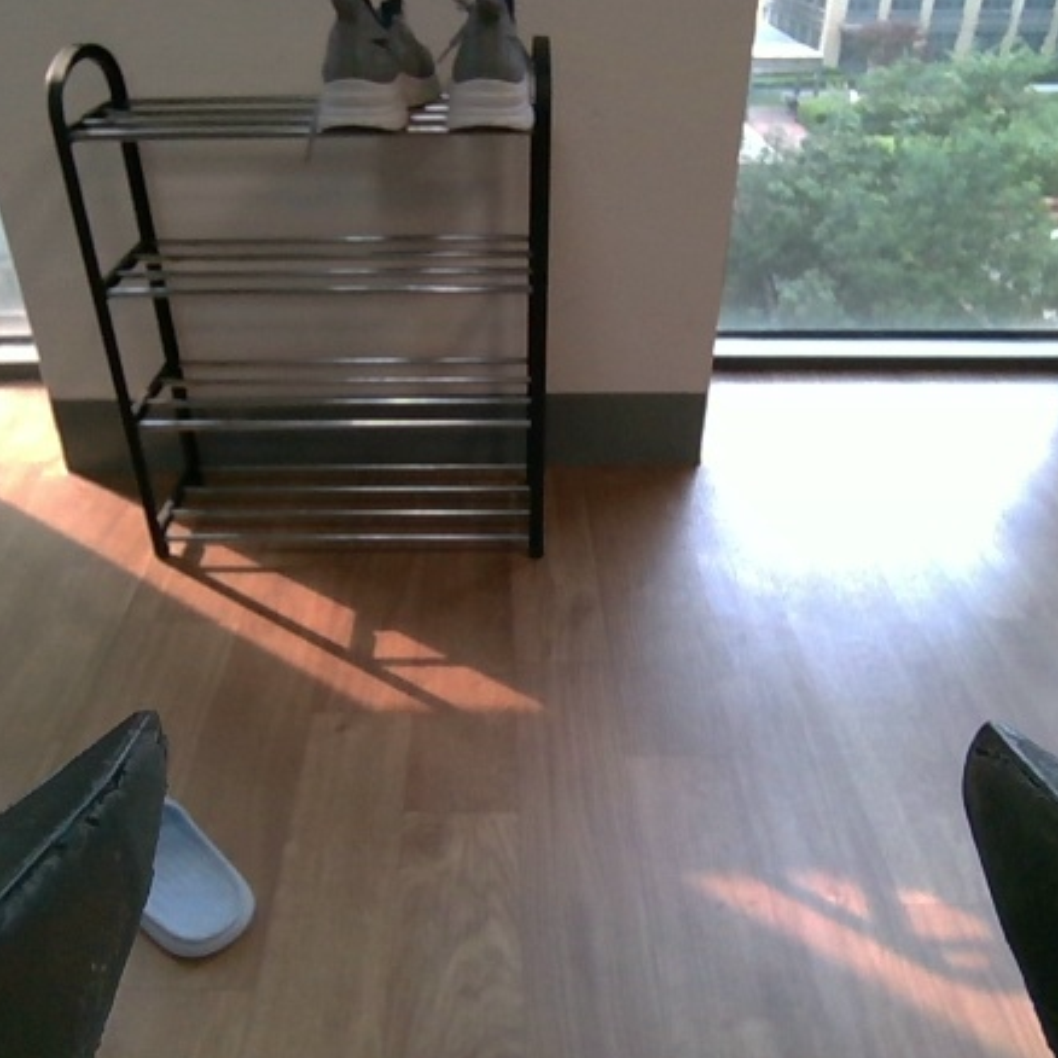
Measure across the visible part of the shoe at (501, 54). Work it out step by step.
Real size ≈ 7.2 cm
Opposite edges: (455, 54), (527, 54)
Size in the image = 527 - 455 = 72 px
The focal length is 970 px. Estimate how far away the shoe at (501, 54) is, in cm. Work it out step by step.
Depth = focal length · real size / size in the image = 970 · 7.2 / 72 = 97.0 cm
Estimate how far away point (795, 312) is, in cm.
167.6
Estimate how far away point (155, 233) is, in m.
1.21
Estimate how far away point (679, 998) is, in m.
0.70
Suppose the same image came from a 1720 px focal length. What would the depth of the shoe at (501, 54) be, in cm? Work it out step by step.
Depth = focal length · real size / size in the image = 1720 · 7.2 / 72 = 172.0 cm
